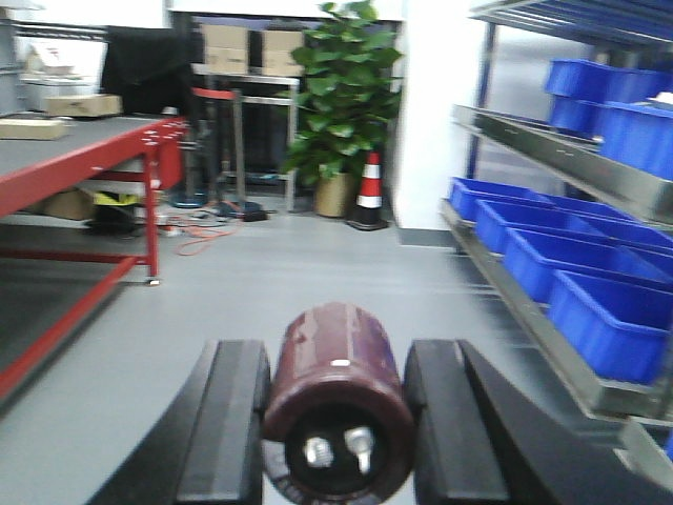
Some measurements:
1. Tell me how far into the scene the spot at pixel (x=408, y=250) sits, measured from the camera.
329.0 cm or so.
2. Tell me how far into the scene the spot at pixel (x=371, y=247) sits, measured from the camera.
333.3 cm or so.
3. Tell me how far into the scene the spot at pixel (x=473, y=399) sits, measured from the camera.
9.6 cm or so.
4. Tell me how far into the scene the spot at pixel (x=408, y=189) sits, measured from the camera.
340.7 cm or so.
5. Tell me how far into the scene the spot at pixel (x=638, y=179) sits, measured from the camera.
120.9 cm or so.
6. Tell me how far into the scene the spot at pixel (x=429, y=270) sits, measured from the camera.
298.5 cm or so.
